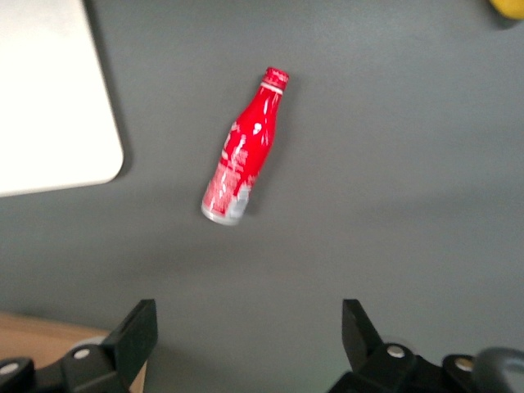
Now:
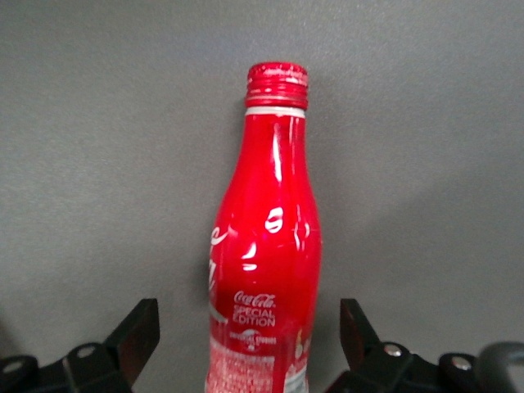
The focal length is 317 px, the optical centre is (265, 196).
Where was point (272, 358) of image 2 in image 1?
[239, 177]
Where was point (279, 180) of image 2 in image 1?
[264, 114]
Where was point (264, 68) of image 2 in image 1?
[272, 70]
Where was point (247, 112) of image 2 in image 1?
[261, 84]
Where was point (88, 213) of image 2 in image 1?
[180, 100]
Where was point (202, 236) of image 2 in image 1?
[225, 127]
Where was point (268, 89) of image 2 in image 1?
[271, 78]
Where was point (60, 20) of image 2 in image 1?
[196, 13]
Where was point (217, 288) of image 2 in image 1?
[227, 145]
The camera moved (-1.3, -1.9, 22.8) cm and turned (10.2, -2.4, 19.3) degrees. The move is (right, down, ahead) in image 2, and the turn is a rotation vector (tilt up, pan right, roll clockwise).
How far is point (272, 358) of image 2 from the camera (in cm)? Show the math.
In image 1: (239, 177)
Lens distortion: small
With the camera's turn undone = (239, 177) rotated by (-10.2, 2.4, -19.3) degrees = (257, 240)
Shift in y = 240 - 358 = -118 px
Pixels from centre = 240 - 196 = 44 px
Depth = (focal length × move down - pixels from centre × move ahead) / shift = (317 × (-1.9) - 44 × 22.8) / (-118) = (-602.3 - 1003.2) / (-118) = -1605.5 / (-118) = 13.6 cm
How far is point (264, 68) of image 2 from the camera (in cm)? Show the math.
In image 1: (272, 70)
Lens distortion: small
With the camera's turn undone = (272, 70) rotated by (-10.2, 2.4, -19.3) degrees = (254, 133)
Shift in y = 133 - 68 = 65 px
Pixels from centre = 133 - 196 = -63 px
Depth = (focal length × move down - pixels from centre × move ahead) / shift = (317 × (-1.9) - (-63) × 22.8) / 65 = (-602.3 - (-1436.4)) / 65 = 834.1 / 65 = 12.8 cm
